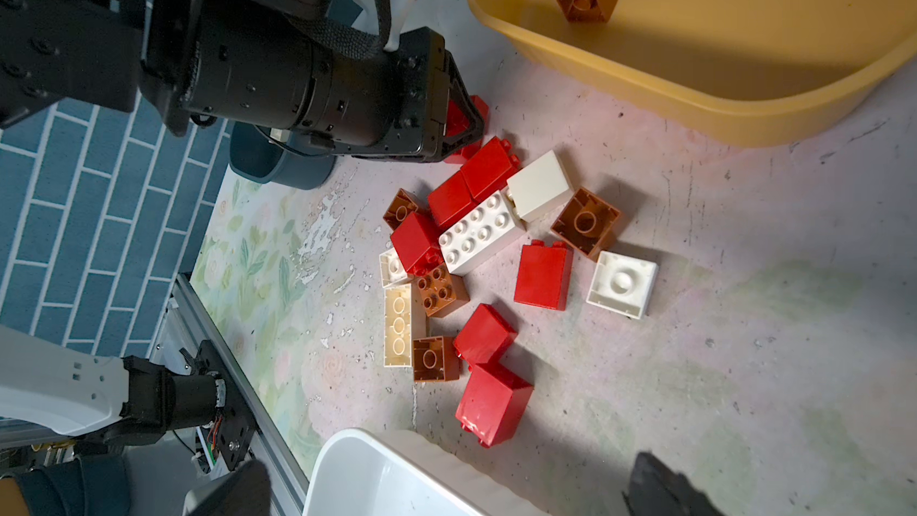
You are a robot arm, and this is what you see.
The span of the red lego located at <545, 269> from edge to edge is 34 mm.
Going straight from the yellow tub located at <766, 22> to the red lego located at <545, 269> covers 178 mm.
